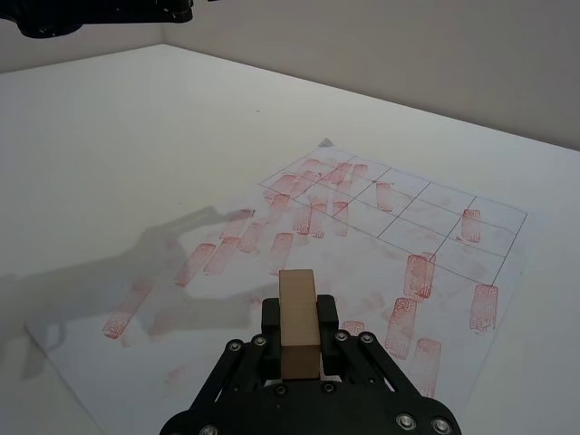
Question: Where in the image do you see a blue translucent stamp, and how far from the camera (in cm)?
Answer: The camera can't see the blue translucent stamp from here.

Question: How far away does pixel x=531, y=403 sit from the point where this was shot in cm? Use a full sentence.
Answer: The image puts pixel x=531, y=403 at a depth of 16.7 cm.

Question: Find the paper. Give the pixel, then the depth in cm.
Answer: x=353, y=218, 27.4 cm

